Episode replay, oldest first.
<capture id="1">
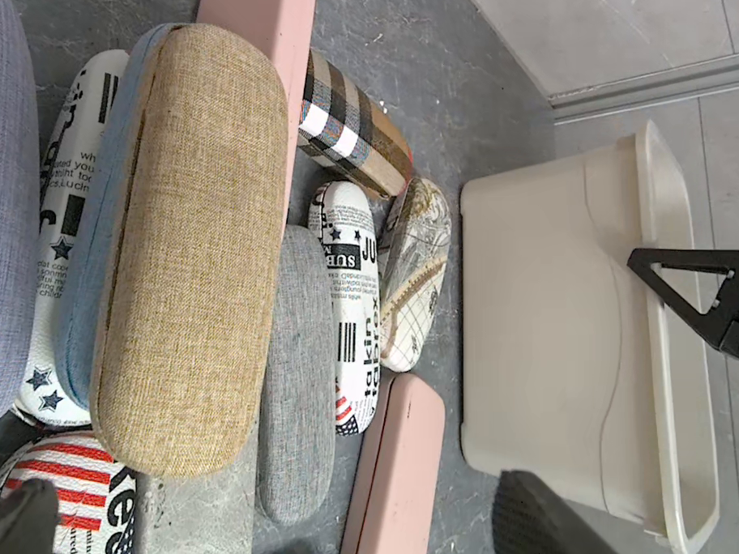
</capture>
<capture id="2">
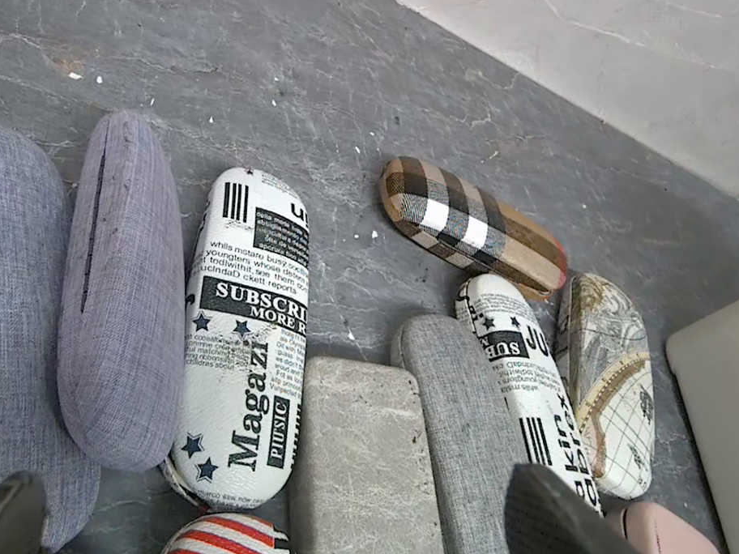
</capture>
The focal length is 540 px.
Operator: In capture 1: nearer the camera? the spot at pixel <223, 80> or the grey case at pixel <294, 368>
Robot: The spot at pixel <223, 80>
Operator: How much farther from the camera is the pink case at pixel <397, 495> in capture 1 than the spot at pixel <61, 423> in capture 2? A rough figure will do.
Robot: 23 centimeters
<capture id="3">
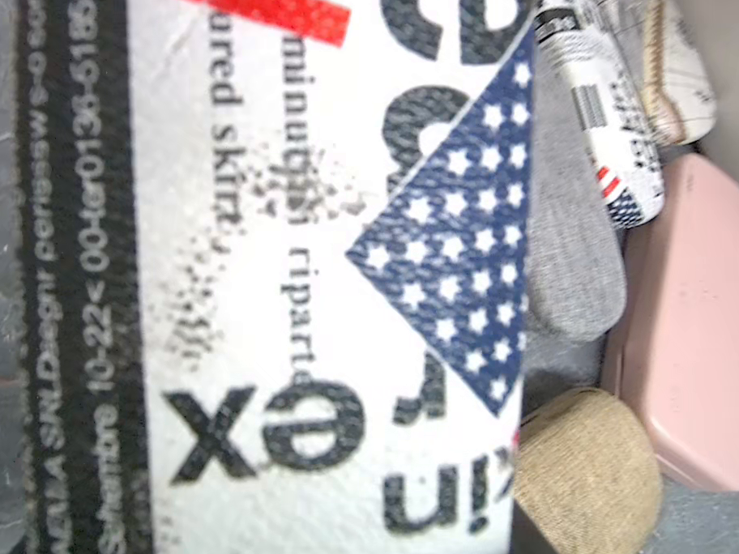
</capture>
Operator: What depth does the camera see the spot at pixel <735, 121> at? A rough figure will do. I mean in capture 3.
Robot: 37 centimeters
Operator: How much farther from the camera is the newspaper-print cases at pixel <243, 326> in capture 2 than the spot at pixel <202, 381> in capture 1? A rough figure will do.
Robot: 7 centimeters
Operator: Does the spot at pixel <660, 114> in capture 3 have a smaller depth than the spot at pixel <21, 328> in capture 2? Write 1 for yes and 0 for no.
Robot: 0
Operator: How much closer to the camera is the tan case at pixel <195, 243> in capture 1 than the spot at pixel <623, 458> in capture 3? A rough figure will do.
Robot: 8 centimeters
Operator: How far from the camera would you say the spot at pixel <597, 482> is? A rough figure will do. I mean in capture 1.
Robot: 46 centimeters
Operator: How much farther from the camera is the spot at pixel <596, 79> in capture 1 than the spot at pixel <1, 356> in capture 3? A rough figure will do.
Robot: 68 centimeters
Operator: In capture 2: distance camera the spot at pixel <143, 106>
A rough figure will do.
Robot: 31 centimeters
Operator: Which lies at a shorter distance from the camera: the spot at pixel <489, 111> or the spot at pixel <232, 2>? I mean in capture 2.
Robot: The spot at pixel <232, 2>
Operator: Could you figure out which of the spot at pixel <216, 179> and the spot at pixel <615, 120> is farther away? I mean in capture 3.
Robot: The spot at pixel <615, 120>
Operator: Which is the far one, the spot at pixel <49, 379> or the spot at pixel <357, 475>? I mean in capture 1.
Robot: The spot at pixel <357, 475>
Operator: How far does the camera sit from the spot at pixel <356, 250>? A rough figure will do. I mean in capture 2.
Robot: 37 centimeters
